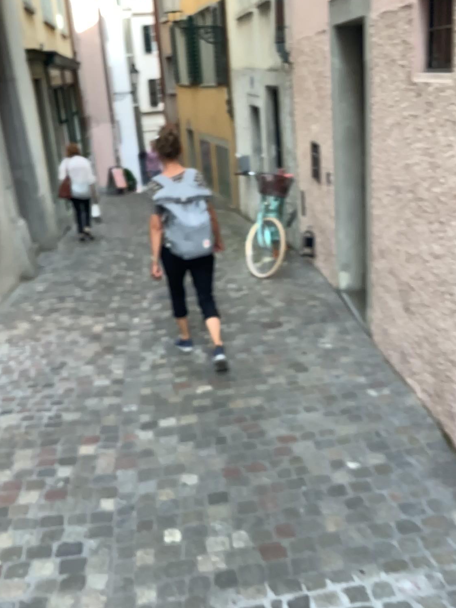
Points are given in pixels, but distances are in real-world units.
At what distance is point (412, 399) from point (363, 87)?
193 centimetres

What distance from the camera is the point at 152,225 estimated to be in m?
4.19

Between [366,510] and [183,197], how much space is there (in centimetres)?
232

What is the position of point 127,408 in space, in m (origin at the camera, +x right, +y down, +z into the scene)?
(-0.57, 0.60, 3.82)

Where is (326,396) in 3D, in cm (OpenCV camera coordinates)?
(55, 52, 371)

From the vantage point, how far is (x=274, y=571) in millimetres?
2327

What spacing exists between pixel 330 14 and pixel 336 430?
2.70m

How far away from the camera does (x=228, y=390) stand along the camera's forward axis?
13.0 feet

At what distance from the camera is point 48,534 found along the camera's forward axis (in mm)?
2661

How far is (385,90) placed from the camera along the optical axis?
11.2 ft

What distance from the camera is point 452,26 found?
243 centimetres

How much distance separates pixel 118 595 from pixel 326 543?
754 millimetres

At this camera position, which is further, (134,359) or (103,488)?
(134,359)

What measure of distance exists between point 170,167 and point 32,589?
2627 mm

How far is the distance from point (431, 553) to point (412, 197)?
1623 millimetres

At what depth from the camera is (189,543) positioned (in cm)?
254

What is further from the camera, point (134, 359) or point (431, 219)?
point (134, 359)

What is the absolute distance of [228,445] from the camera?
10.7 feet

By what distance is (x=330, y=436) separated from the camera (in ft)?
10.6

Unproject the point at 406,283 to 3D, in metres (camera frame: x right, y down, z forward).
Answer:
(0.92, -0.11, 3.40)
